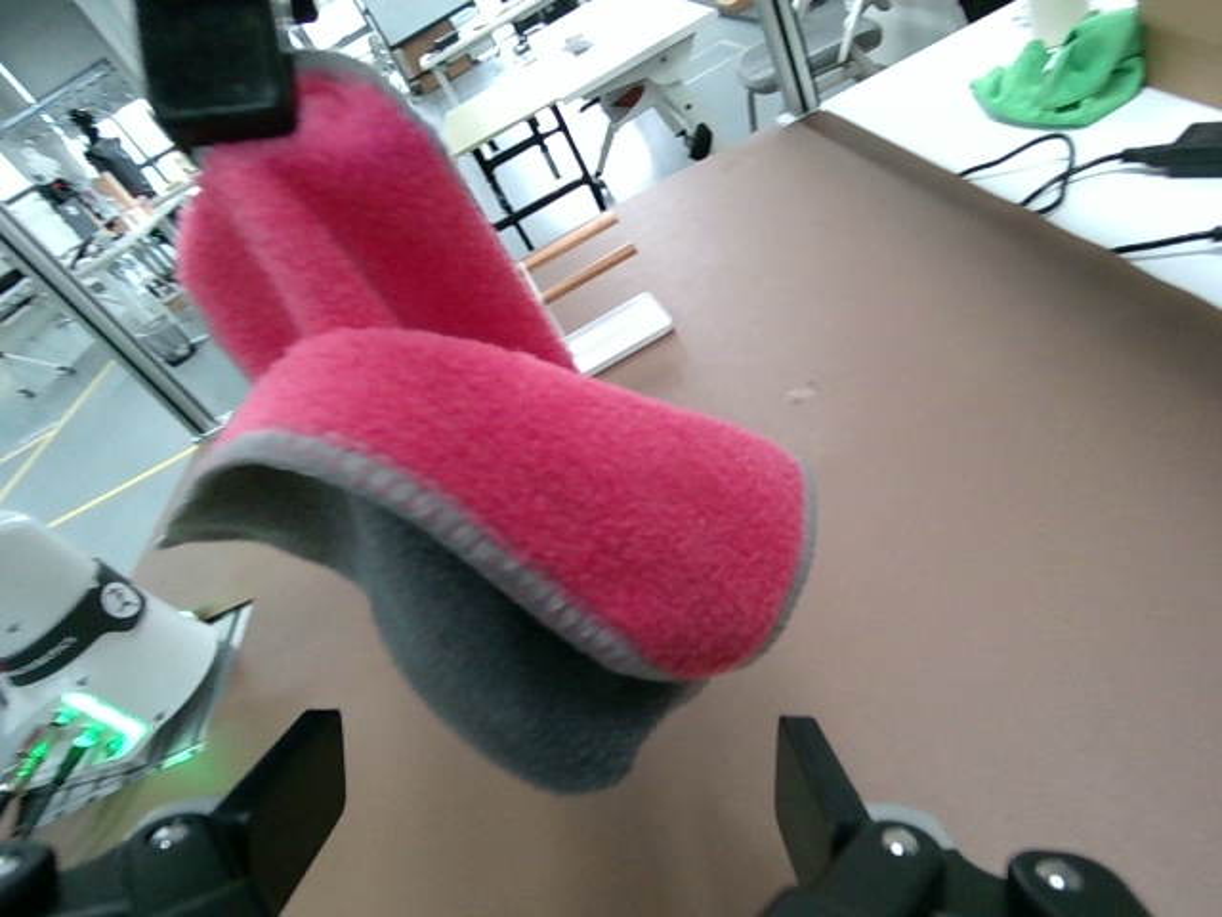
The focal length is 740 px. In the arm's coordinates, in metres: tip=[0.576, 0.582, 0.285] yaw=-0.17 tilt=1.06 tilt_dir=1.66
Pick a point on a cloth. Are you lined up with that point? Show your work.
Cloth: pixel (516, 499)
Going straight down, the gripper lands at: (567, 730)
Offset right in the image ≈ 0.024 m, after correcting for the viewing angle (in raw pixels, the point is left of the landing spot)
Offset up in the image ≈ -0.001 m
Image right, in the arm's axes = (cos(yaw), sin(yaw)) = (cos(-0.17), sin(-0.17)) = (0.986, -0.169)
Image up, in the arm's axes = (-sin(yaw), cos(yaw)) = (0.169, 0.986)
Move = offset right × image right + offset up × image up = 0.024 × (0.986, -0.169) + (-0.001) × (0.169, 0.986) = (0.023, -0.005) m
Goal = tip + move = (0.576, 0.582) + (0.023, -0.005) = (0.599, 0.577) m
Length of the move = √(0.023² + (-0.005)²) = 0.024 m
Lined up (within 0.02 m)? 0.024 ≥ 0.02, so no
